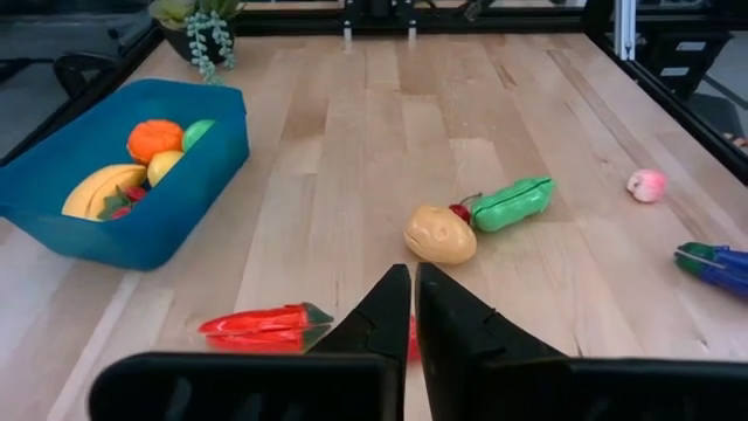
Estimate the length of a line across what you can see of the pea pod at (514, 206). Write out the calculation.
Real size ≈ 2.9 cm
Opposite edges: (507, 188), (520, 220)
Size in the image = √((520 - 507)² + (220 - 188)²) = 35 px
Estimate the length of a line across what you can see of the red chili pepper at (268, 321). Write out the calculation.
Real size ≈ 8.0 cm
Opposite edges: (199, 331), (324, 313)
Size in the image = √((324 - 199)² + (331 - 313)²) = 126 px
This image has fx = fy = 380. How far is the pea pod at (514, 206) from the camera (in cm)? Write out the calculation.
Distance = focal length · real size / size in the image = 380 · 2.9 / 35 = 31.5 cm
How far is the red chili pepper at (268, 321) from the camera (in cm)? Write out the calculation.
Distance = focal length · real size / size in the image = 380 · 8.0 / 126 = 24.1 cm
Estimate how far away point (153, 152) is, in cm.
35.6
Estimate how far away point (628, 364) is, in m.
0.04
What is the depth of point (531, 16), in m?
0.64
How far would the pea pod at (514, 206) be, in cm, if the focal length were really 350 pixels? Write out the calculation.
Distance = focal length · real size / size in the image = 350 · 2.9 / 35 = 29.0 cm
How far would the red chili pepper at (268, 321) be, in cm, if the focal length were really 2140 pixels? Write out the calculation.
Distance = focal length · real size / size in the image = 2140 · 8.0 / 126 = 135.9 cm
